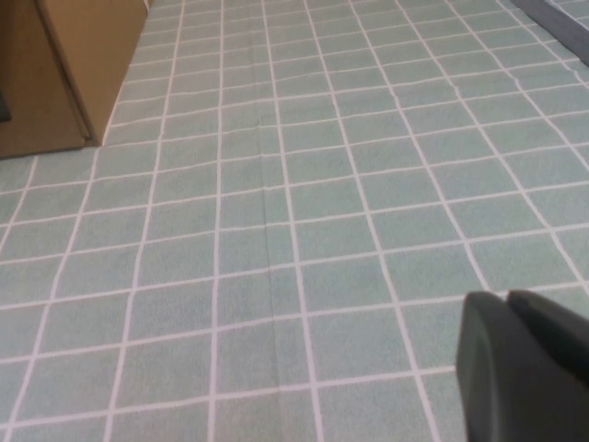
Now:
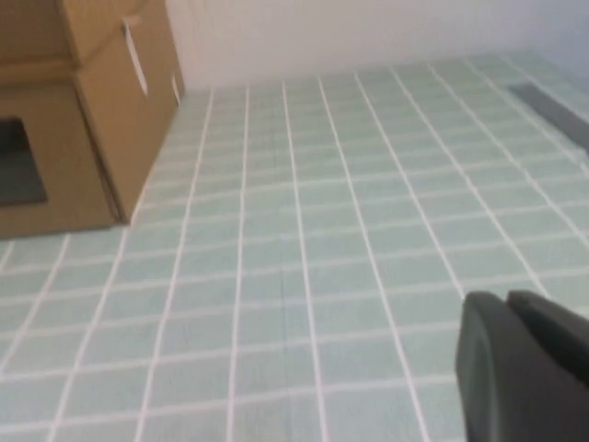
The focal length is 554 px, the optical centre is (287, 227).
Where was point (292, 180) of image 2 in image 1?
[272, 96]
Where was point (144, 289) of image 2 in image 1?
[120, 213]
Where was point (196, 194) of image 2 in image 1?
[170, 111]
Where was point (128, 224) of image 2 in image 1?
[99, 144]
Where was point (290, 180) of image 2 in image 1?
[270, 95]
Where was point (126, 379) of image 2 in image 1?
[105, 305]
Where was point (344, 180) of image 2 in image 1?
[328, 94]
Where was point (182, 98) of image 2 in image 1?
[152, 5]
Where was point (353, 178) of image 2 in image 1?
[337, 92]
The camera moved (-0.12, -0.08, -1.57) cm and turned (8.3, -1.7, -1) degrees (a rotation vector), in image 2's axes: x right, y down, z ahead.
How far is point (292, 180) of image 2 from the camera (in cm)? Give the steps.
In image 1: (272, 96)
Lens distortion: small
Corrected for the turn = (272, 96) rotated by (-8.3, 1.7, 1) degrees = (290, 178)
Disparity in x = 290 - 292 = -2 px, too small to triangulate
Depth by eye ~ 50.1 cm
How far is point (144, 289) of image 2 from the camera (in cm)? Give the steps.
In image 1: (120, 213)
Lens distortion: small
Corrected for the turn = (120, 213) rotated by (-8.3, 1.7, 1) degrees = (136, 291)
Disparity in x = 136 - 144 = -8 px, too small to triangulate
Depth by eye ~ 38.8 cm
